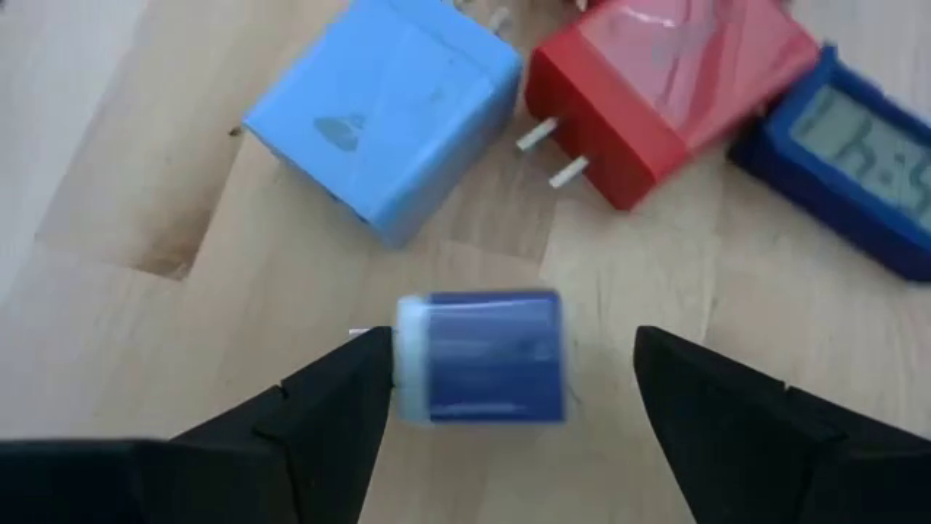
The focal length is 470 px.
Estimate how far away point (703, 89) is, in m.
0.106
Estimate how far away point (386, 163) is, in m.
0.104
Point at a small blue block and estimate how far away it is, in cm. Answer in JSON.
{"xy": [480, 357], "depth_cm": 9.4}
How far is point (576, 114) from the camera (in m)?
0.116
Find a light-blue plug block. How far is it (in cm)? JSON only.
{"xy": [381, 108], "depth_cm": 10.6}
